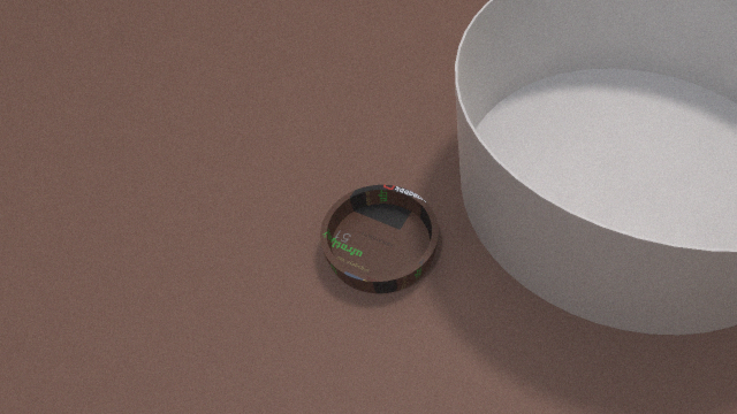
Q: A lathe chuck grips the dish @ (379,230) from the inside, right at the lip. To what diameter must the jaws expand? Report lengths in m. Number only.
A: 0.051
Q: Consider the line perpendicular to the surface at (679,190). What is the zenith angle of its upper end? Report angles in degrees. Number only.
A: 0
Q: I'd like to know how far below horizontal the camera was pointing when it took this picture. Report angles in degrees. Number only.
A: 52
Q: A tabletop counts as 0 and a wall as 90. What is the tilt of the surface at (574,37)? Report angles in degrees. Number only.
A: 86
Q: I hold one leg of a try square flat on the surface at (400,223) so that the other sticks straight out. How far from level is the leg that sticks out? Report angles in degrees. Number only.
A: 90
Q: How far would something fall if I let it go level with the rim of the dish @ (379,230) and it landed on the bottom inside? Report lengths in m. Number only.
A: 0.011
